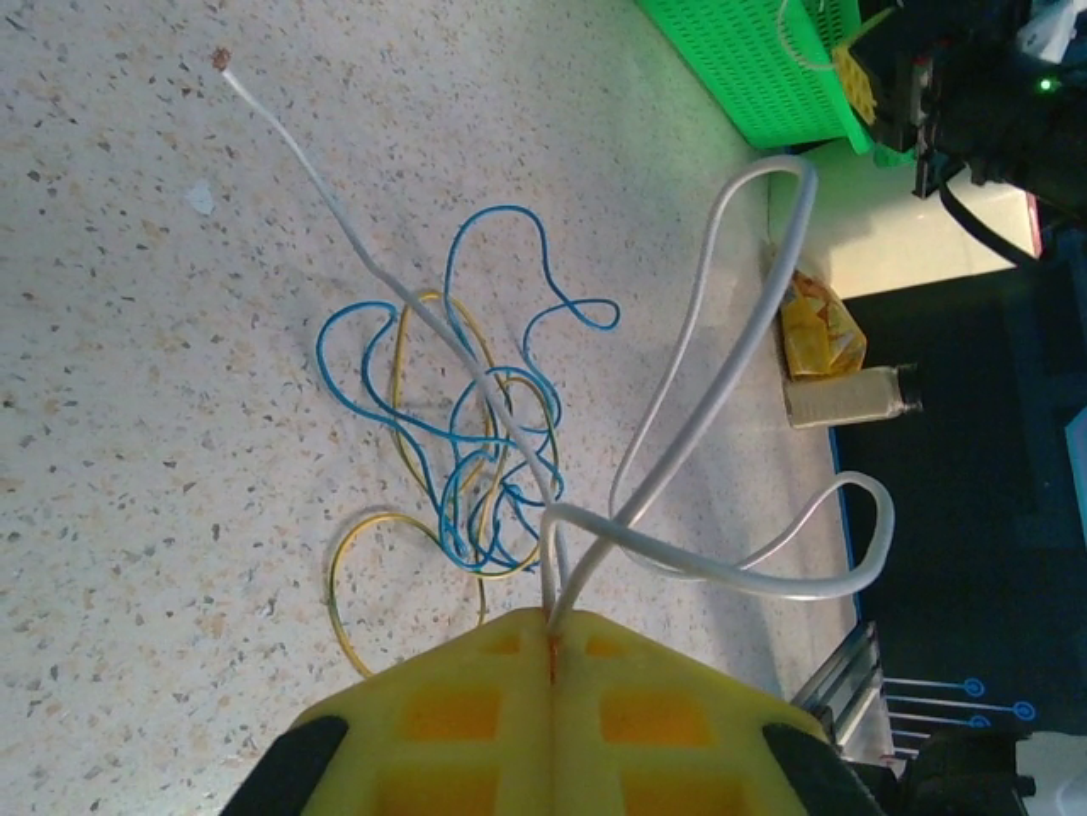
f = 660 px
### To get to the small bottle, what vertical direction in the photo does the green basket at pixel (783, 102) need to move in?
A: down B: up
A: down

### In this gripper camera view, is the small bottle too wide to fit between fingers that open to 2 cm?
A: Yes B: No
A: Yes

### Considering only horizontal position, should the small bottle be moved right or left to be centred in the frame?
A: right B: left
B: left

